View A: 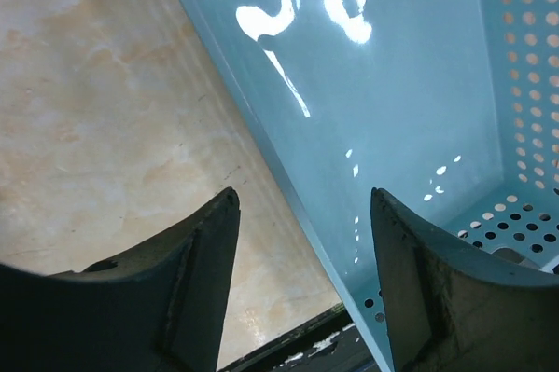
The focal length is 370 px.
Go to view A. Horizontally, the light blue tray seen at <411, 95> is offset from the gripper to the right.
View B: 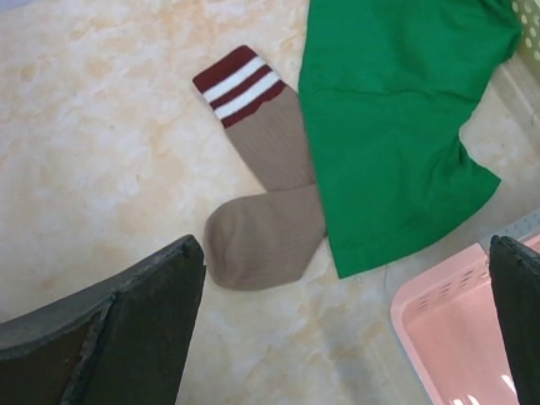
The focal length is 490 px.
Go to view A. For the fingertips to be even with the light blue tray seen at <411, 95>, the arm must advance 13 cm.
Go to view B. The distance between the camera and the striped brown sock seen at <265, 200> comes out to 41 cm.
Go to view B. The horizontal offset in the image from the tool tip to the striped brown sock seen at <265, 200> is 7 cm left.
